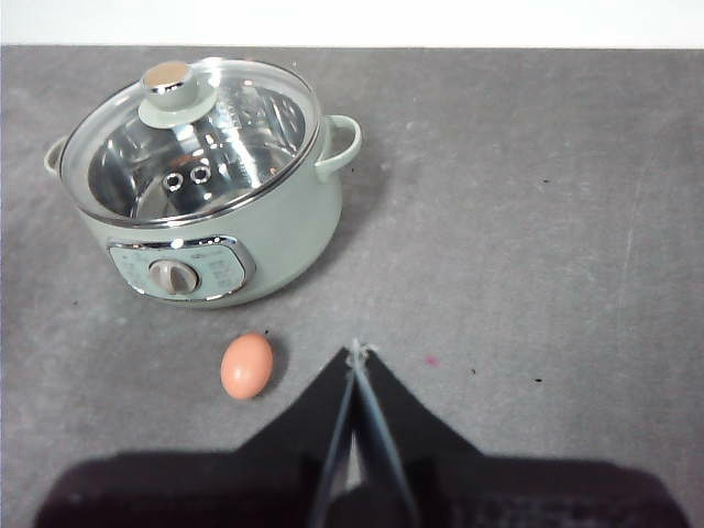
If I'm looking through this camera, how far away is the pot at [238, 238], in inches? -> 16.0in.
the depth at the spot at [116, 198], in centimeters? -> 47.8cm.
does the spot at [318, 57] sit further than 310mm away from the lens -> Yes.
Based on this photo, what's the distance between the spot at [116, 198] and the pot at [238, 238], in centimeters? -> 15.8cm.
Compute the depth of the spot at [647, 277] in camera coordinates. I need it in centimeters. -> 45.8cm.
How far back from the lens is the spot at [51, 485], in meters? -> 0.404m.
